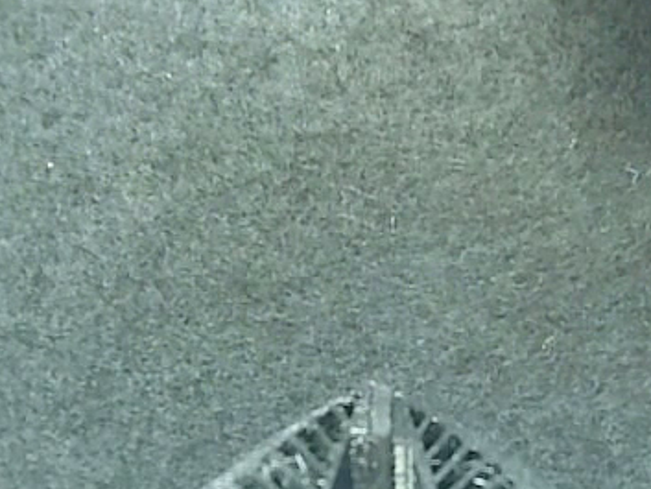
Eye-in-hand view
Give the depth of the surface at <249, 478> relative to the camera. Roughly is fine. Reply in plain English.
Depth: 11 centimeters.
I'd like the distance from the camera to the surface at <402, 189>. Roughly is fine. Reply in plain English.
The surface at <402, 189> sits about 15 centimeters away.
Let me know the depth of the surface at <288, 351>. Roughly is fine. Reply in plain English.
15 centimeters or so.
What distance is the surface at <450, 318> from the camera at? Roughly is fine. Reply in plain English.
The camera is 14 centimeters from the surface at <450, 318>.
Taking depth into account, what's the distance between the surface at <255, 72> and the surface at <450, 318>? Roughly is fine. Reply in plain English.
Straight line: 6 centimeters.
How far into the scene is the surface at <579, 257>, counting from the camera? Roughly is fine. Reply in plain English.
14 centimeters from the camera.
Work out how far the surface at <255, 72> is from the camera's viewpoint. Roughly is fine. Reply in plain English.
Roughly 16 centimeters.
